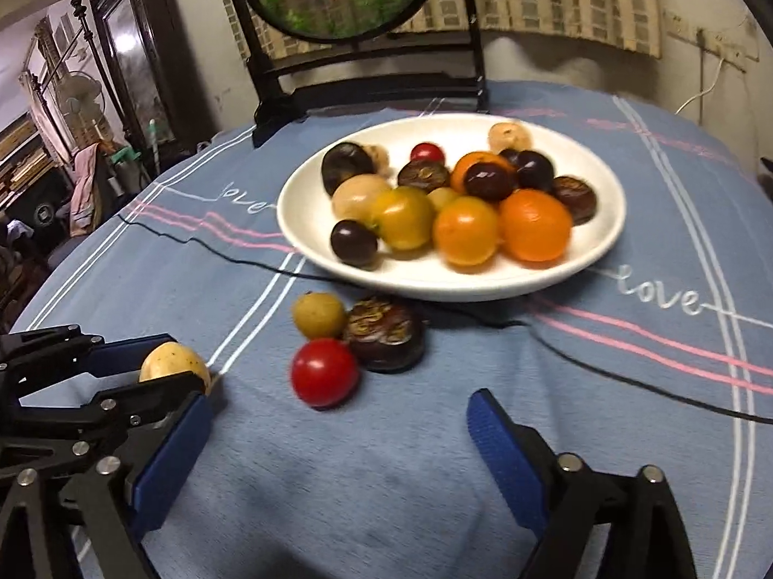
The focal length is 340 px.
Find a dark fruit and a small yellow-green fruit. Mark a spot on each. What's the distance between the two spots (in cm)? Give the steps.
Dark fruit: pixel (385, 333), depth ≈ 15.4 cm
Small yellow-green fruit: pixel (318, 314), depth ≈ 17.3 cm
Difference across the image ≈ 3.4 cm
Depth difference = 17.3 − 15.4 = 1.9 cm
Straight-line distance = √(difference across the image² + depth difference²) = √(3.4² + 1.9²) = 3.9 cm
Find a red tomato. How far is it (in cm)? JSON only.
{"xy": [323, 370], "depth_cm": 14.4}
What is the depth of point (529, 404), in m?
0.121
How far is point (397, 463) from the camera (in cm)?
12.8
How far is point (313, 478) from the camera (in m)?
0.131
